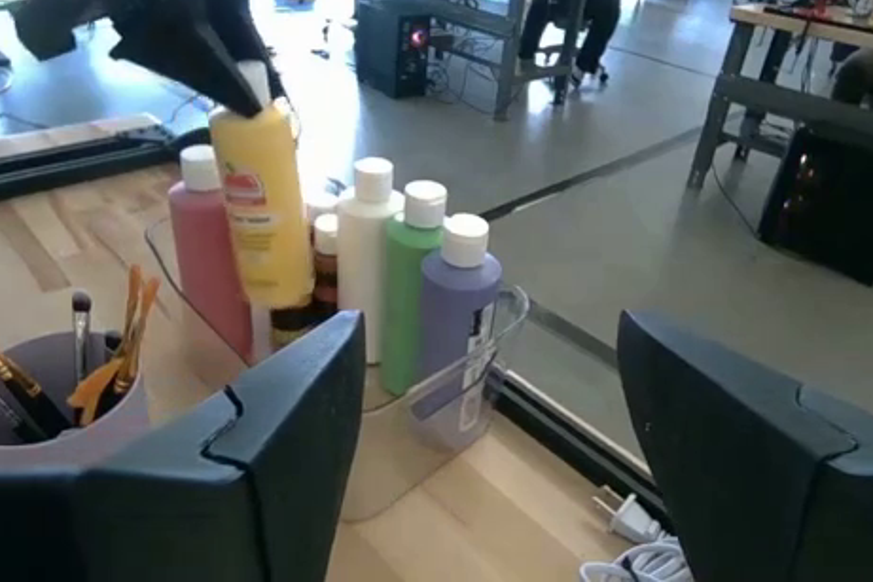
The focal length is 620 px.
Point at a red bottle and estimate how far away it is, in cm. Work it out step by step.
Position in the image: (195, 196)
Endpoints: (182, 152), (225, 339)
Apparent span = sqrt((225 - 182)**2 + (339 - 152)**2) = 192 px
True span ~ 14.1 cm
Distance = focal length * true span / apparent span = 620 * 14.1 / 192 = 45.5 cm
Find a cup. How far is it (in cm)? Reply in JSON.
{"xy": [133, 421], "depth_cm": 28.6}
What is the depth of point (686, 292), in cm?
218.8
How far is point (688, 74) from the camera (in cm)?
464.3
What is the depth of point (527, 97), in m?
3.903
